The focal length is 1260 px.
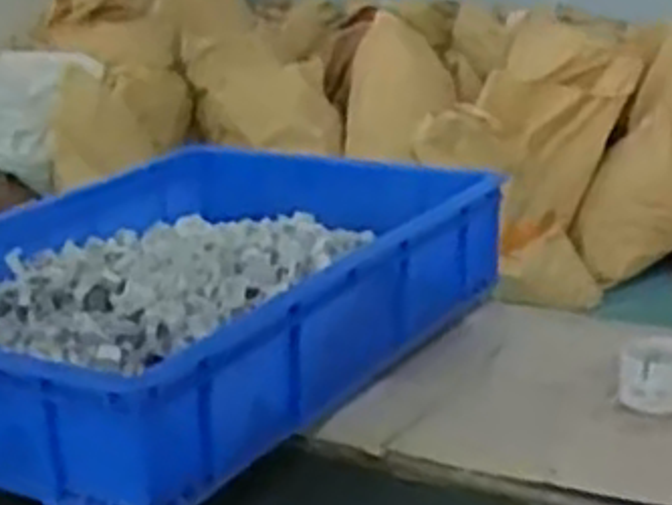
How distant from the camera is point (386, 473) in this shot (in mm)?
962

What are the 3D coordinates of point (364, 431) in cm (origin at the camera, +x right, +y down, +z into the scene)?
(2.2, 14.2, 100.6)

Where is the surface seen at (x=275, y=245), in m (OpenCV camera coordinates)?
(-0.055, -0.006, 1.143)

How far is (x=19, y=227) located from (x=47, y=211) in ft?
0.12

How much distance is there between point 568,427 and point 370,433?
0.17m

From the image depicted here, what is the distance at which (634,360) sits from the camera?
1.04m

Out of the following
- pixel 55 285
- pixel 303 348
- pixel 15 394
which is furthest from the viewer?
pixel 55 285

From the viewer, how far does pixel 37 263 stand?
1.22 meters

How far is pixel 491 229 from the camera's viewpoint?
1.27 m

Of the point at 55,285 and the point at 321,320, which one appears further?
the point at 55,285

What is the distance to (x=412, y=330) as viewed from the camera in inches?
46.25

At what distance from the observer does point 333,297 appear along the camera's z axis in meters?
1.05

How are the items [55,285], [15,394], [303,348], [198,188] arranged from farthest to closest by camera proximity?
[198,188], [55,285], [303,348], [15,394]

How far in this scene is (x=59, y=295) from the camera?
120.0 centimetres

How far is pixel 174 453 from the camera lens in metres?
0.88

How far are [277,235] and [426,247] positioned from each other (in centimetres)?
13.9

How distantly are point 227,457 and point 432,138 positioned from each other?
2098 millimetres

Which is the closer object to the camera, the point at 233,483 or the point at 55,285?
the point at 233,483

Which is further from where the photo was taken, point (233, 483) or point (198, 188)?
point (198, 188)

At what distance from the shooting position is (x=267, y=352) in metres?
0.97

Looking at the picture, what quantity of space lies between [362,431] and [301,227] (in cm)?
24.5

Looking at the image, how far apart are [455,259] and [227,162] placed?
0.30m

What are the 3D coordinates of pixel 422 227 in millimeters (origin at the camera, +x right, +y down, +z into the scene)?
(80, -23, 1169)
